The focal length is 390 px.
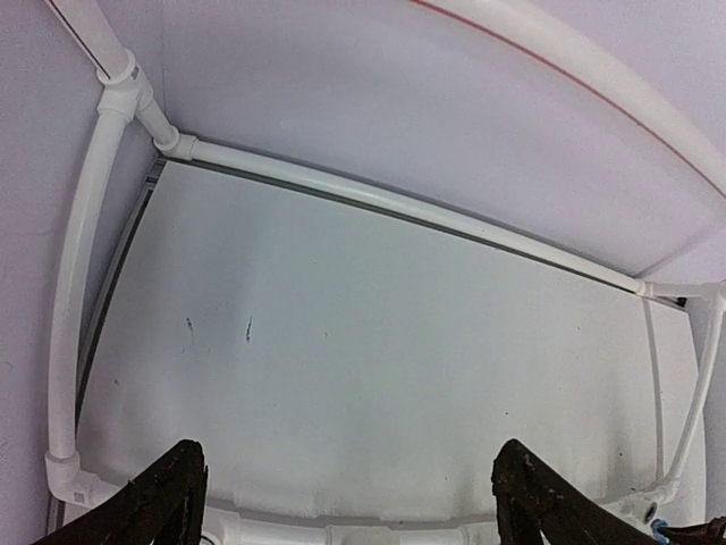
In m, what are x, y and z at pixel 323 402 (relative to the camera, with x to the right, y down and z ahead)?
(-0.030, 0.141, 0.382)

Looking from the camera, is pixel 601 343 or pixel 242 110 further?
pixel 601 343

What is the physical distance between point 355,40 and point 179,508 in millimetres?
389

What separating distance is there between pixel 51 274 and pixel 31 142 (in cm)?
11.4

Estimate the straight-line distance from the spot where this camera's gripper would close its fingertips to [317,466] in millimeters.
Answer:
299

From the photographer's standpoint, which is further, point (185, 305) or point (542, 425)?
point (542, 425)

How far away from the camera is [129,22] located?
25.5 cm

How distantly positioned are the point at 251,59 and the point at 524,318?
48.3 centimetres

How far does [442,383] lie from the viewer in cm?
43.1

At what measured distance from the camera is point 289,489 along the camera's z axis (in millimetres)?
332

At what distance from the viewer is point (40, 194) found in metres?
0.212

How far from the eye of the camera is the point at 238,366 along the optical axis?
372mm

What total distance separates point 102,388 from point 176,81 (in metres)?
0.351

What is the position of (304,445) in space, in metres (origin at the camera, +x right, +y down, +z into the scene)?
(-0.048, 0.179, 0.356)

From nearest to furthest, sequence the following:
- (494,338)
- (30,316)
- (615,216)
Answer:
(30,316) → (494,338) → (615,216)

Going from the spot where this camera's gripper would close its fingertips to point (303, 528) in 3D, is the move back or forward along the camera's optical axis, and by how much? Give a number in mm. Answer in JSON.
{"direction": "forward", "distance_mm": 207}

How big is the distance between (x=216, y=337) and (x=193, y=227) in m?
0.133

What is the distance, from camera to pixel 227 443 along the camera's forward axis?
335 millimetres

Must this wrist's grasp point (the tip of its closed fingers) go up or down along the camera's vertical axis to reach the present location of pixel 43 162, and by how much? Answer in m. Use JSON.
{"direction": "up", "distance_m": 0.124}

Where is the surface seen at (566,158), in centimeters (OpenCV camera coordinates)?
(27.5, -13.8, 43.3)

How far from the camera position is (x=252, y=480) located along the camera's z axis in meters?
0.326

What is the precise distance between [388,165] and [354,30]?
19.7cm

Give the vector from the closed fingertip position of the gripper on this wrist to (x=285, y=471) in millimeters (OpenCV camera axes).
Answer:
(-67, 150, 246)

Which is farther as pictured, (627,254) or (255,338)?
(627,254)

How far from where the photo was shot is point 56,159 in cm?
22.0

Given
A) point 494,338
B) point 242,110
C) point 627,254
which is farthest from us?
point 627,254

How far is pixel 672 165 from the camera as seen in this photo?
1.297 feet
